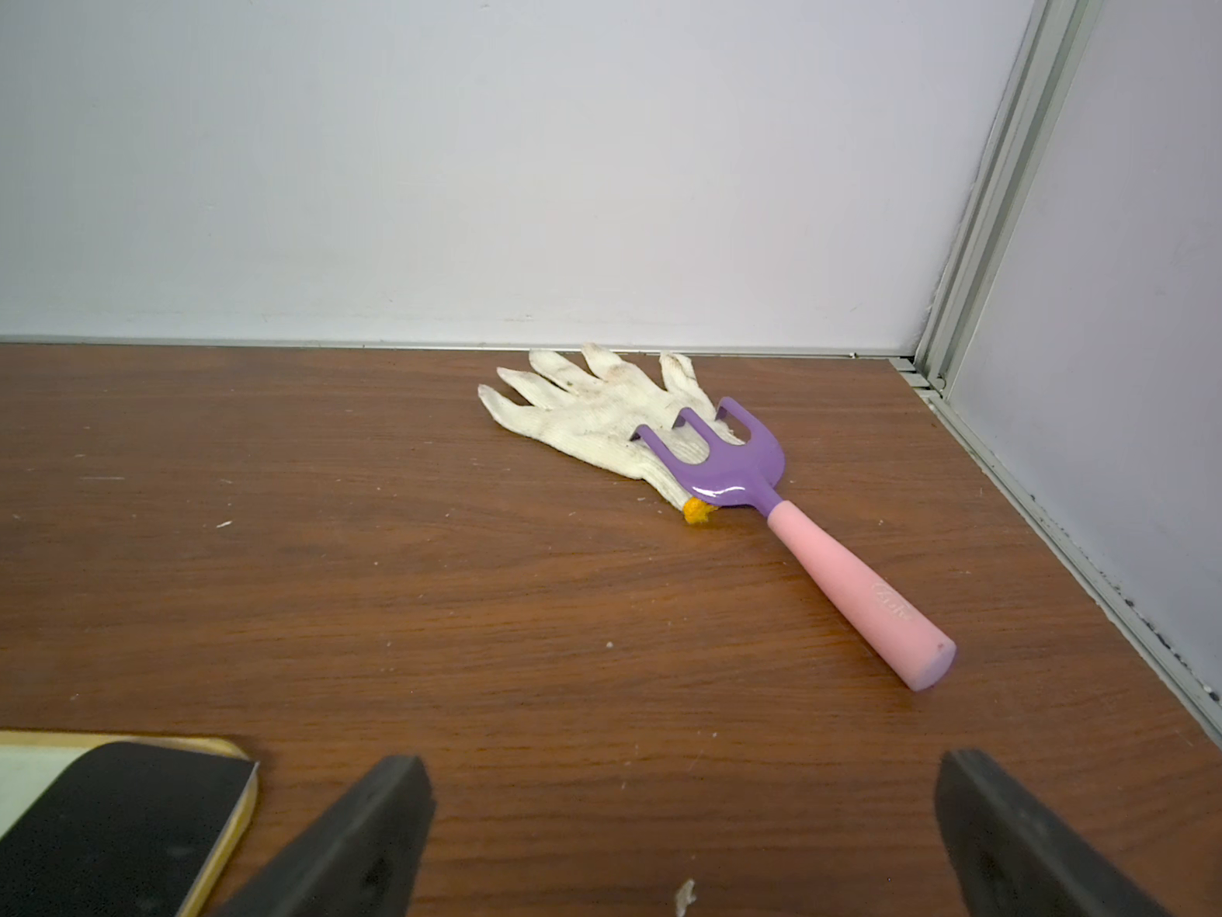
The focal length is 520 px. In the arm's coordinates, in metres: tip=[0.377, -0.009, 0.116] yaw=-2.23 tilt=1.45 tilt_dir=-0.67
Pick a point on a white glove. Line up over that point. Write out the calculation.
White glove: pixel (585, 412)
Spot straight below the gripper: below the image
Gap right in the image ~ -0.052 m
Gap up in the image ~ 0.283 m
Image right, in the arm's axes = (cos(yaw), sin(yaw)) = (cos(-2.23), sin(-2.23)) = (-0.612, -0.790)
Image up, in the arm's axes = (-sin(yaw), cos(yaw)) = (0.790, -0.612)
Move = gap right * image right + gap up * image up = -0.052 * (-0.612, -0.790) + 0.283 * (0.790, -0.612) = (0.255, -0.132) m
New position = tip + move = (0.377, -0.009) + (0.255, -0.132) = (0.632, -0.141) m
Length of the move = sqrt(0.255**2 + (-0.132)**2) = 0.287 m
Lined up already (within 0.02 m)? 0.287 >= 0.02, so no
